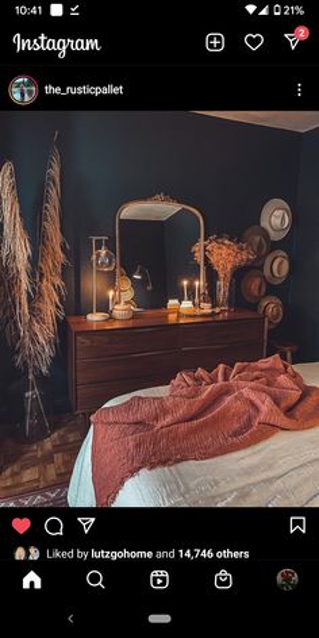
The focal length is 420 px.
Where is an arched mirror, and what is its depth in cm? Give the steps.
Position in the image: (160, 246)
Endpoints: (153, 198), (165, 303)
Size in the image = sqrt((165 - 153)^2 + (303 - 198)^2) = 106 px
Physical size: about 84.7 cm
Depth = focal length * physical size / size in the image = 420 * 84.7 / 106 = 335.6 cm
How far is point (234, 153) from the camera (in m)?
3.548
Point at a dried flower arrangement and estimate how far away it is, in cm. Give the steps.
Position in the image: (225, 261)
Endpoints: (225, 235), (226, 308)
Size in the image = sqrt((226 - 225)^2 + (308 - 235)^2) = 73 px
Physical size: about 59.8 cm
Depth = focal length * physical size / size in the image = 420 * 59.8 / 73 = 344.1 cm
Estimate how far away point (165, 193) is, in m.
3.369
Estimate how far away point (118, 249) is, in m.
3.247
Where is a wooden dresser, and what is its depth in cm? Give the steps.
Position in the image: (153, 350)
Endpoints: (68, 368), (265, 329)
Size in the image = sqrt((265 - 68)^2 + (368 - 329)^2) = 201 px
Physical size: about 144.2 cm
Depth = focal length * physical size / size in the image = 420 * 144.2 / 201 = 301.3 cm
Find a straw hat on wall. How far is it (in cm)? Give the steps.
Position in the image: (276, 219)
Endpoints: (275, 199), (277, 241)
Size in the image = sqrt((277 - 275)^2 + (241 - 199)^2) = 42 px
Physical size: about 37.6 cm
Depth = focal length * physical size / size in the image = 420 * 37.6 / 42 = 376.0 cm
